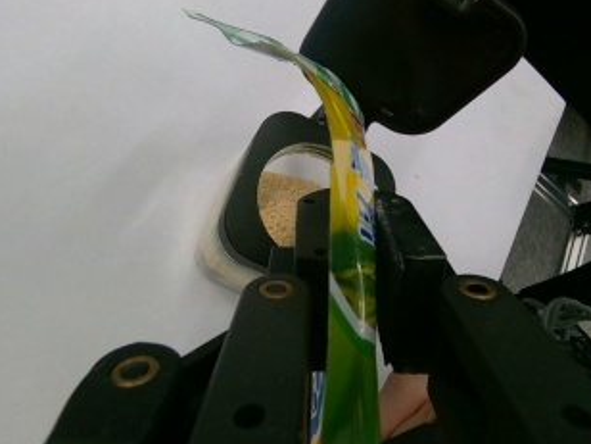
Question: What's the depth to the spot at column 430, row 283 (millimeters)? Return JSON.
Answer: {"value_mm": 79}

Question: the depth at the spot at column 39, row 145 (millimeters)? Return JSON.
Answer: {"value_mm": 224}

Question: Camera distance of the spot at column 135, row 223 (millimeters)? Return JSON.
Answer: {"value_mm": 233}

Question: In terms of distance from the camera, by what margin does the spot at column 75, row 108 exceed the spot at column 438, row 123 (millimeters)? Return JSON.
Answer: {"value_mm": 47}

